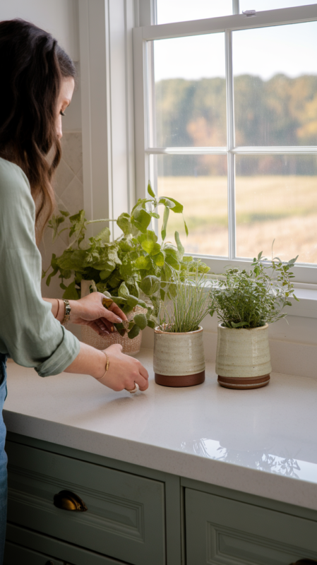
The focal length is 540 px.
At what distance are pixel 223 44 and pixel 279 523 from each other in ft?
4.08

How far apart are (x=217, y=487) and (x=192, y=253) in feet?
2.84

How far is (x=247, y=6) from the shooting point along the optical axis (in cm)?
147

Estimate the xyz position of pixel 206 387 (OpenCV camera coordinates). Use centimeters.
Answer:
(12, 26, 131)

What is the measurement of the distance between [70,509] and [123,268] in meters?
0.63

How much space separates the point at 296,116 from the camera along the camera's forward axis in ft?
4.68

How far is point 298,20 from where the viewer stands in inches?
54.6

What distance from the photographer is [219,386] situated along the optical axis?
132 cm

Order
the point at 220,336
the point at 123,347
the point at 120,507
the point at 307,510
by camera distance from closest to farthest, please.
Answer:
the point at 307,510 → the point at 120,507 → the point at 220,336 → the point at 123,347

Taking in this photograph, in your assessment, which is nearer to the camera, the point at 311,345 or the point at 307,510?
the point at 307,510

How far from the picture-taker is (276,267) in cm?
144

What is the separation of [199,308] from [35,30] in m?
0.71

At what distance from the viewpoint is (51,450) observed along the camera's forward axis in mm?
1155

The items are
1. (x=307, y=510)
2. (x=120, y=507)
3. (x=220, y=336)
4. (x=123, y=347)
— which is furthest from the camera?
(x=123, y=347)

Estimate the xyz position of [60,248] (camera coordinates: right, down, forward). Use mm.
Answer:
(-322, -112, 1767)

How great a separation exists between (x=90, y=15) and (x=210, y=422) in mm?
1201

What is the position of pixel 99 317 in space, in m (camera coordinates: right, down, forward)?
(-0.15, 0.09, 1.33)

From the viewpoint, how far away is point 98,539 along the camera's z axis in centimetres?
110

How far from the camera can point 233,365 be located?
1260 mm

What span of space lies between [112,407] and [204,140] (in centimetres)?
84

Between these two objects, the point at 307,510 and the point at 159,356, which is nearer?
the point at 307,510

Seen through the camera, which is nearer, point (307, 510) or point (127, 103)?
point (307, 510)

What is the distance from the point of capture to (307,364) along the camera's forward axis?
4.51 ft
